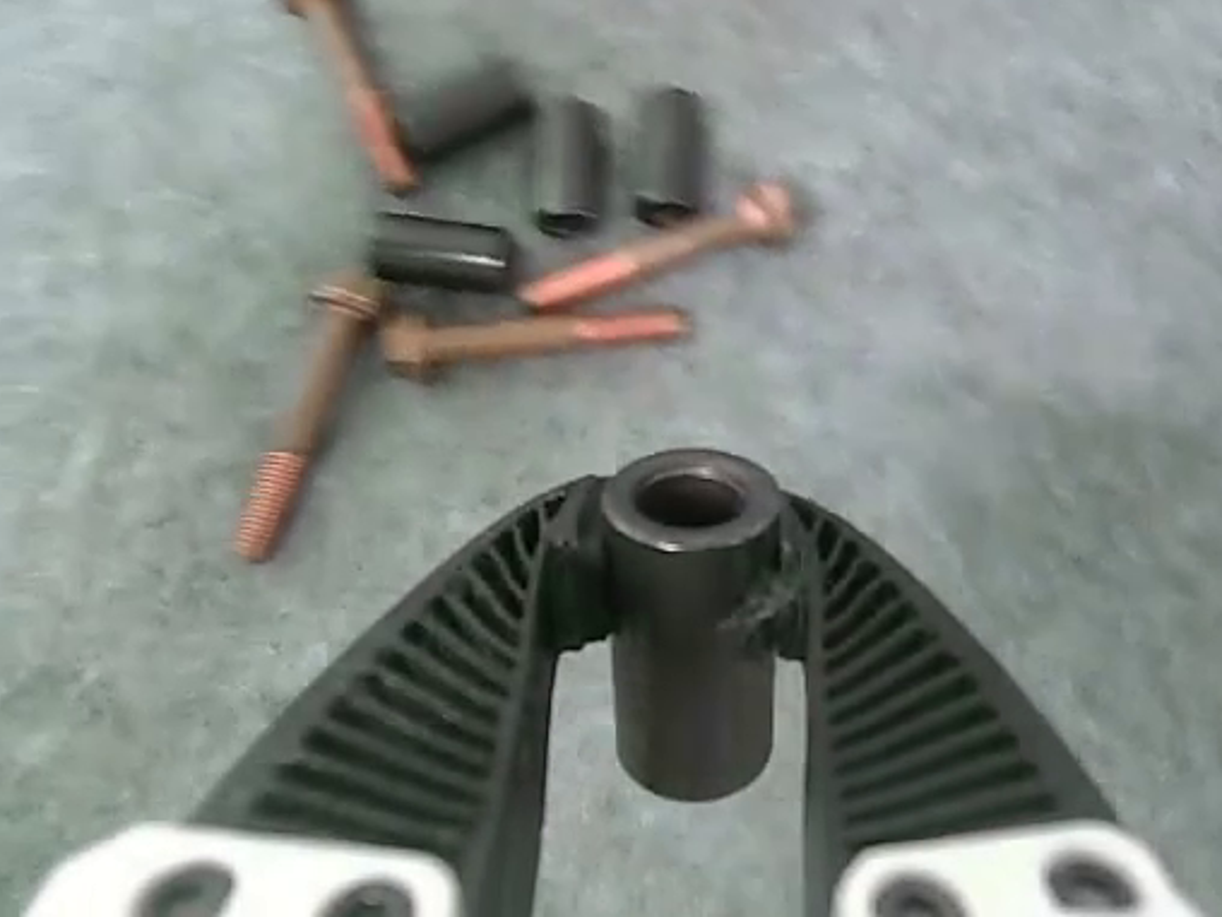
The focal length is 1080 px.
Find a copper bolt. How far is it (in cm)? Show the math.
Pixel: (766, 220)
Edges: (521, 295), (792, 205)
Size in the image = √((792 - 521)² + (295 - 205)²) = 286 px
Real size ≈ 7.5 cm
Depth = focal length × real size / size in the image = 1080 × 7.5 / 286 = 28.3 cm
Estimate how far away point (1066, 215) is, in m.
0.300
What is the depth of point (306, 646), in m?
0.260
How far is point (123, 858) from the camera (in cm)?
7.2
